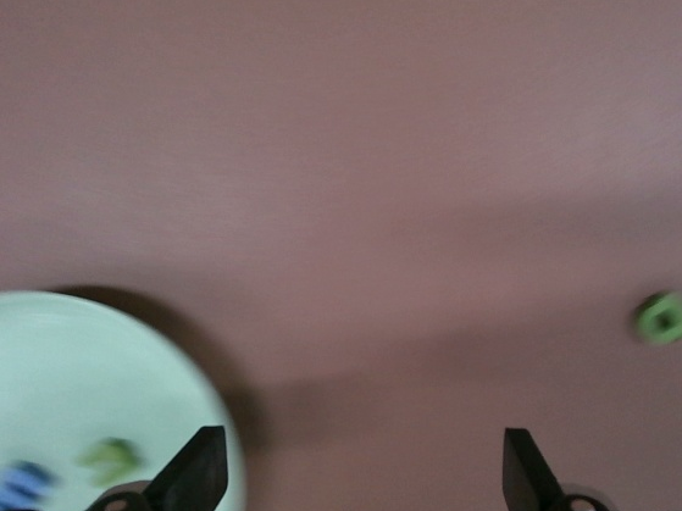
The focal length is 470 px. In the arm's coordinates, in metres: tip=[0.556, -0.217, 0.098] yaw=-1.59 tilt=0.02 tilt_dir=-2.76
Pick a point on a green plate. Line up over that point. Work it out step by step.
Green plate: at (88, 375)
Where the gripper would land: (375, 366)
Error right in the image ~ -0.161 m
Error up in the image ~ 0.000 m
Image right, in the arm's axes = (cos(yaw), sin(yaw)) = (cos(-1.59), sin(-1.59)) = (-0.019, -1.000)
Image up, in the arm's axes = (-sin(yaw), cos(yaw)) = (1.000, -0.019)
Move = error right * image right + error up * image up = -0.161 * (-0.019, -1.000) + 0.000 * (1.000, -0.019) = (0.003, 0.161) m
Target = tip + move = (0.556, -0.217) + (0.003, 0.161) = (0.559, -0.056) m
Length of the move = sqrt(0.003**2 + 0.161**2) = 0.161 m
Lined up before moving (within 0.02 m)? 0.161 >= 0.02, so no
